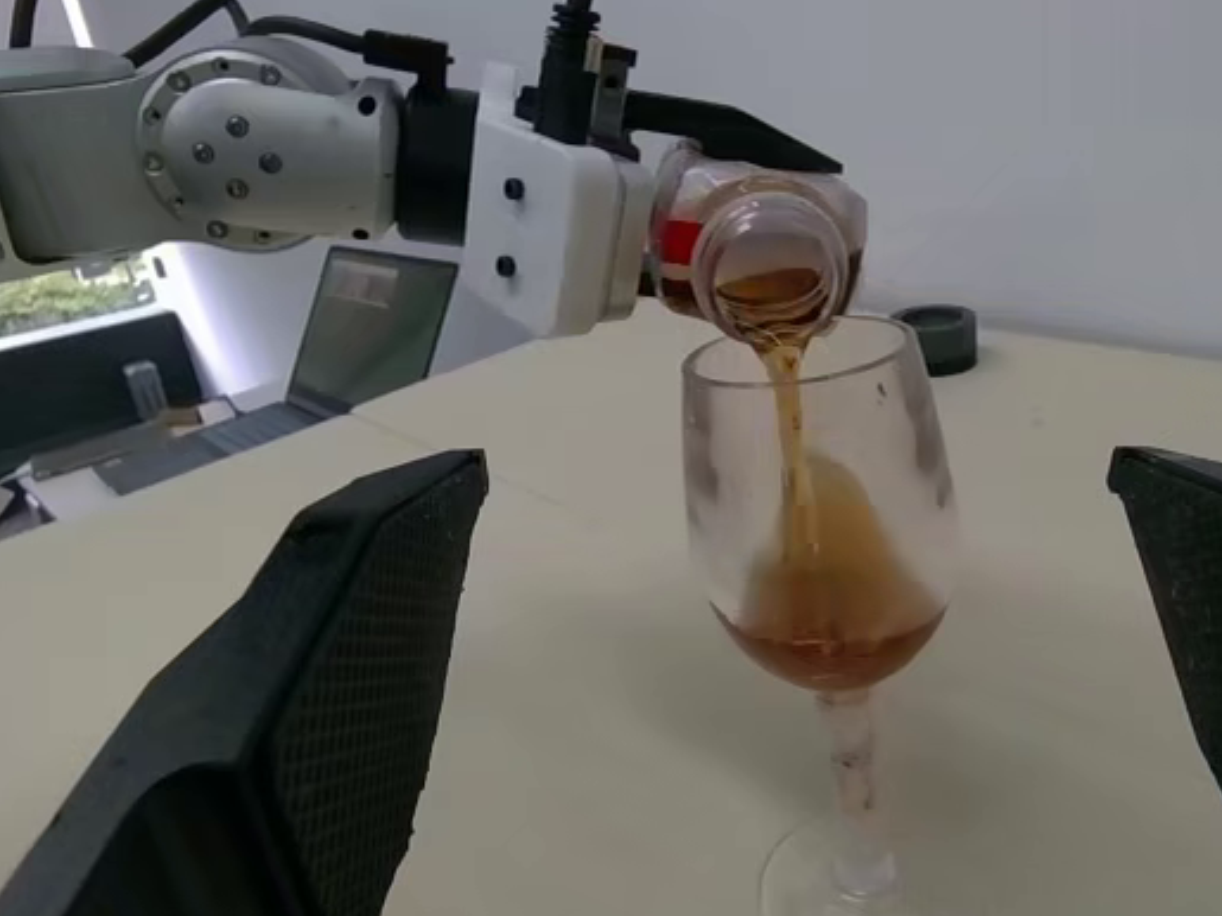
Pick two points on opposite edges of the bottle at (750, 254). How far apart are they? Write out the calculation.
Real size ~ 4.3 cm
Opposite edges: (732, 336), (770, 172)
Size in pixels = sqrt((770 - 732)**2 + (336 - 172)**2) = 168 px
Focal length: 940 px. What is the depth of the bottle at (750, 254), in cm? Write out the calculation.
Depth = focal length * real size / size in pixels = 940 * 4.3 / 168 = 24.1 cm
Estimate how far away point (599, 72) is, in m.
0.239
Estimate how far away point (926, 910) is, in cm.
27.6
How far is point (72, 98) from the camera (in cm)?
24.9
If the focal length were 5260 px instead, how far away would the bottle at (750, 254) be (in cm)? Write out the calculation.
Depth = focal length * real size / size in pixels = 5260 * 4.3 / 168 = 134.6 cm
